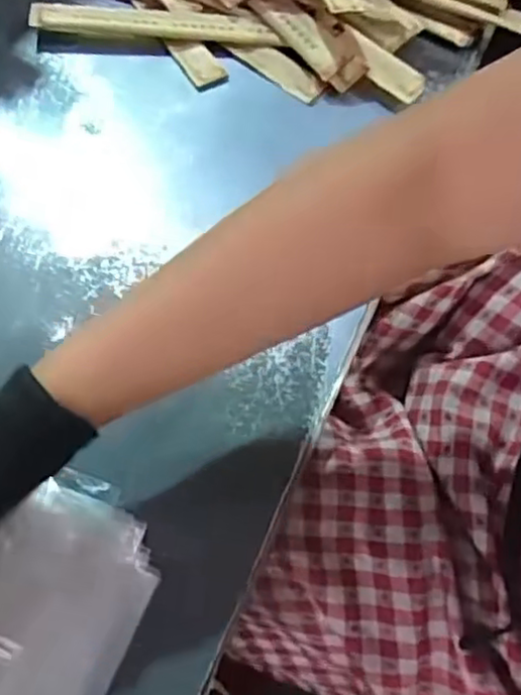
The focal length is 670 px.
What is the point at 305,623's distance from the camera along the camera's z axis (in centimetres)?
45.5

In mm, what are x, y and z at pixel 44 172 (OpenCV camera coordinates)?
(-166, -133, 492)

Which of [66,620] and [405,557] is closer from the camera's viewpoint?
[66,620]

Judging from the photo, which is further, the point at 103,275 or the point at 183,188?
the point at 183,188

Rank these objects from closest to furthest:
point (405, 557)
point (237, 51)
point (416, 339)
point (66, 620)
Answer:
point (66, 620)
point (405, 557)
point (416, 339)
point (237, 51)

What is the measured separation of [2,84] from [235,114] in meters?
0.191

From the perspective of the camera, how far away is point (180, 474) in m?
0.403

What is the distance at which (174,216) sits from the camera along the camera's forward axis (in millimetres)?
486

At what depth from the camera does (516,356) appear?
0.465 meters

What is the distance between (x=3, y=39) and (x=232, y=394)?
0.371 meters

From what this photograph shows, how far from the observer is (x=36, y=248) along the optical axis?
0.456 meters

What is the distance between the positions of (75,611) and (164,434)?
0.116 m

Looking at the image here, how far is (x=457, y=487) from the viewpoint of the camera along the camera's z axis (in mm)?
435

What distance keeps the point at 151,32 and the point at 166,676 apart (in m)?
0.486

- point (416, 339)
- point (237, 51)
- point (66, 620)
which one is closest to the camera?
point (66, 620)

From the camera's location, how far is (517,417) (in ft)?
1.525

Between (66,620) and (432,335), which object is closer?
(66,620)

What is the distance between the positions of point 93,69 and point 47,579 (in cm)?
41.0

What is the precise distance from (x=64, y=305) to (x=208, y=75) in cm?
24.1

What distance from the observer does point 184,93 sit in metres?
0.543

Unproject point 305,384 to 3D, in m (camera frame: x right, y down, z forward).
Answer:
(0.026, 0.024, 0.442)

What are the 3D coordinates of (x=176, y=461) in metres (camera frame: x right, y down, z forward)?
(-0.053, 0.070, 0.404)

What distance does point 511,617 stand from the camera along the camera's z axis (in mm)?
409
